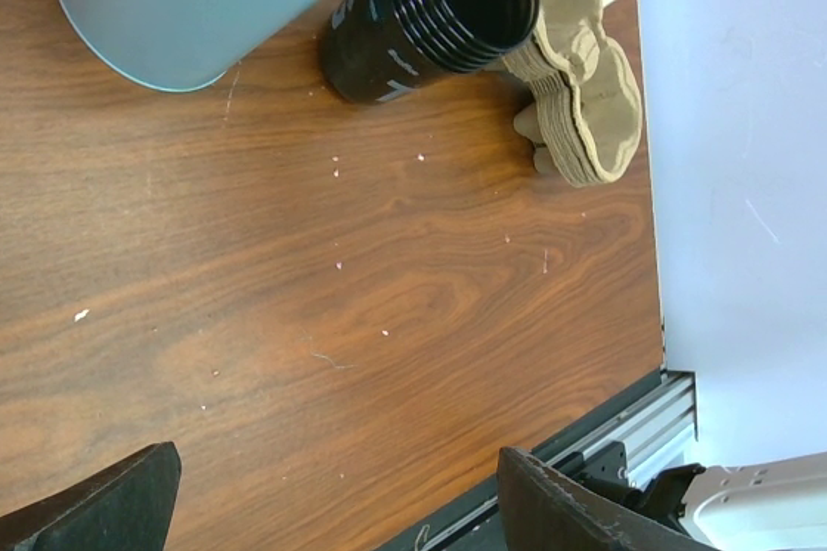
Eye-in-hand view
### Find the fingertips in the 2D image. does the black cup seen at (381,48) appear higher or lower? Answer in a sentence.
In the 2D image, the black cup seen at (381,48) appears higher than the fingertips.

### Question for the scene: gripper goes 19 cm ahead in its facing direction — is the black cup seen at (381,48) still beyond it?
Yes

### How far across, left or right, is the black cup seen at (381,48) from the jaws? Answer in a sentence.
The arm's lateral step to align the jaws with the black cup seen at (381,48) is 1.9 cm right.

